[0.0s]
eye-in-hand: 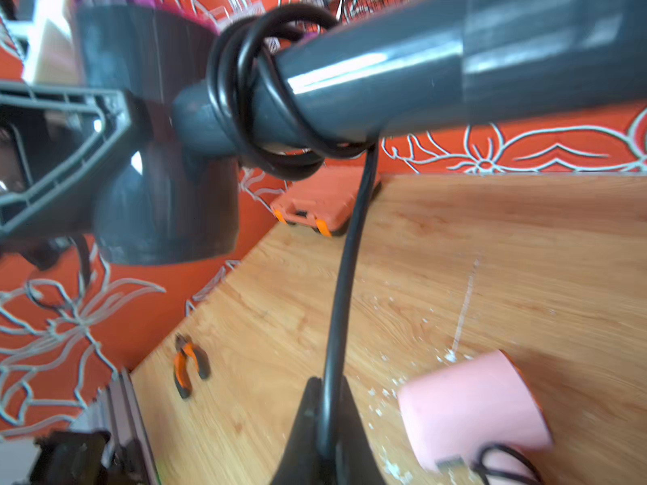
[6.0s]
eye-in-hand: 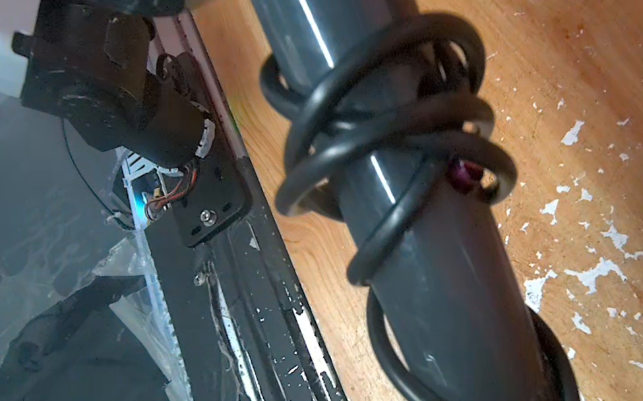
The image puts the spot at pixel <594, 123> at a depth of 283 mm.
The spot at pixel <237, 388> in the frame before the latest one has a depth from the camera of 454 mm.
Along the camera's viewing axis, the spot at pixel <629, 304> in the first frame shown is 293 mm out.
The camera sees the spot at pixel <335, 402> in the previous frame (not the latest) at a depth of 72 mm.
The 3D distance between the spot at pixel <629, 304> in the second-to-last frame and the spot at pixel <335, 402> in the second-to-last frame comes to 400 mm.
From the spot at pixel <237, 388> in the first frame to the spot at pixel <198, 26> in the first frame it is 464 mm.
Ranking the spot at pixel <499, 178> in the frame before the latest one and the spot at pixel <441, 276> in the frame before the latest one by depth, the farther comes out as the spot at pixel <499, 178> in the frame before the latest one.
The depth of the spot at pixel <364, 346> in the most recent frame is 312 mm.
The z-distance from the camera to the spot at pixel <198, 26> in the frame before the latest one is 125 mm.
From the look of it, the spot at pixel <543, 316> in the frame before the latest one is 323 mm from the camera.
